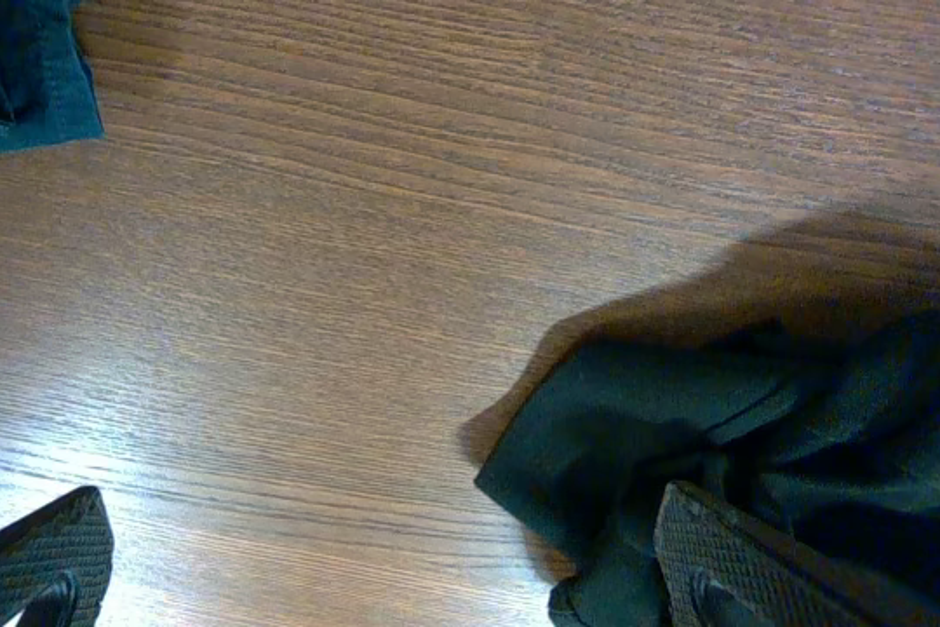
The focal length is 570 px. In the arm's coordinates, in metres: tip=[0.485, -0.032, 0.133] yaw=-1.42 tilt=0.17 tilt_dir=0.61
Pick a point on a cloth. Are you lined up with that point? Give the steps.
Cloth: pixel (778, 418)
Spot straight below the gripper: (412, 294)
Offset right in the image ≈ 0.136 m
Offset up in the image ≈ -0.036 m
Image right, in the arm's axes = (cos(yaw), sin(yaw)) = (cos(-1.42), sin(-1.42)) = (0.150, -0.989)
Image up, in the arm's axes = (-sin(yaw), cos(yaw)) = (0.989, 0.150)
Move = offset right × image right + offset up × image up = 0.136 × (0.150, -0.989) + (-0.036) × (0.989, 0.150) = (-0.015, -0.140) m
Goal = tip + move = (0.485, -0.032) + (-0.015, -0.140) = (0.470, -0.172) m
Distance to move = √((-0.015)² + (-0.140)²) = 0.141 m
Lined up (within 0.02 m)? 0.141 ≥ 0.02, so no
